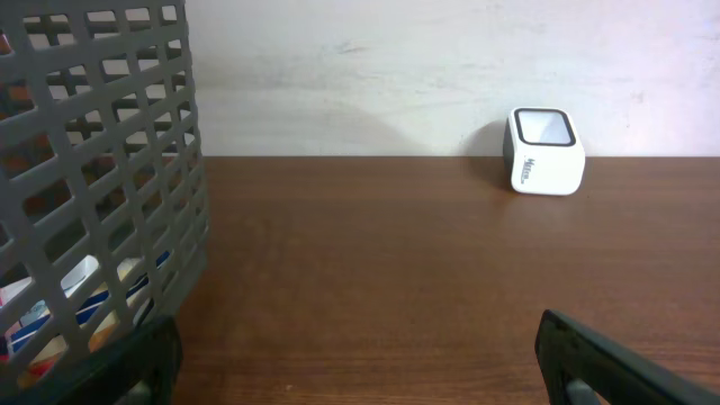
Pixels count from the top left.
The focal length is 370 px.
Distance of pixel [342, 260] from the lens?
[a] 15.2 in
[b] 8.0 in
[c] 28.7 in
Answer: a
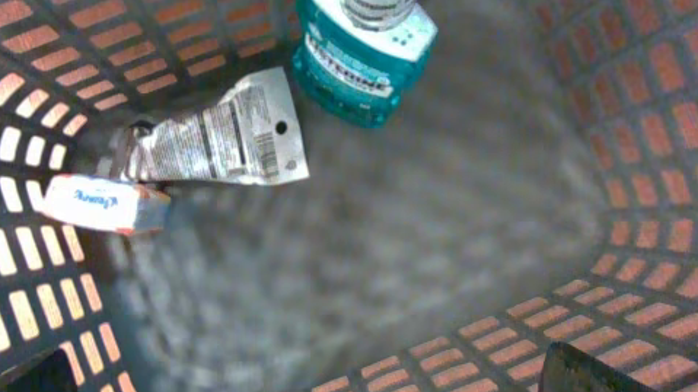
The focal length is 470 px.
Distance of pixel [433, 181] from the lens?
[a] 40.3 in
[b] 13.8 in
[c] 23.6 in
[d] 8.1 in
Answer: b
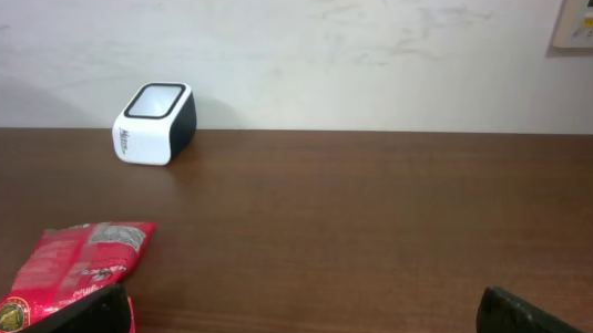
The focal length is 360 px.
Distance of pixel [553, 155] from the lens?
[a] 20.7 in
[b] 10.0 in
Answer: a
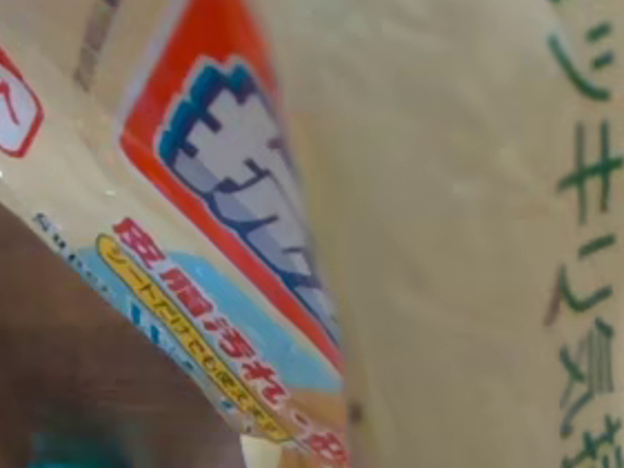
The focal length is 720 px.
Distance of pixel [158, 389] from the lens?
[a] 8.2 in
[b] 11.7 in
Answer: b
